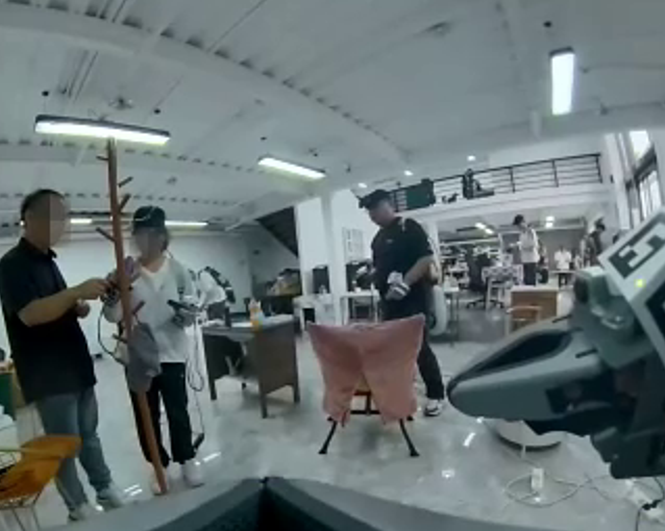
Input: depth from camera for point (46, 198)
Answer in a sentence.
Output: Point (46, 198) is at a depth of 101 cm.
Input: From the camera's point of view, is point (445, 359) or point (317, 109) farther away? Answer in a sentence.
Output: Given point (317, 109) and point (445, 359), the farther one from the lens is point (445, 359).
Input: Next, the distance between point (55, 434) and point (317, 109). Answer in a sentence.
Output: Point (55, 434) and point (317, 109) sit about 353 cm from each other.
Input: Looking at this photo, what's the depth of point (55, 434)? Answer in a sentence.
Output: The depth of point (55, 434) is 88 cm.
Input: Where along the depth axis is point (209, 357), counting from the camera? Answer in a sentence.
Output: The distance from the camera to point (209, 357) comes out to 279 cm.
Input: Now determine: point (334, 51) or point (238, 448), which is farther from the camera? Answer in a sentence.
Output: Between point (334, 51) and point (238, 448), the object deeper in the scene is point (334, 51).
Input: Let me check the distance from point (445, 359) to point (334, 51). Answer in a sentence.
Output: The straight-line distance between point (445, 359) and point (334, 51) is 352 cm.
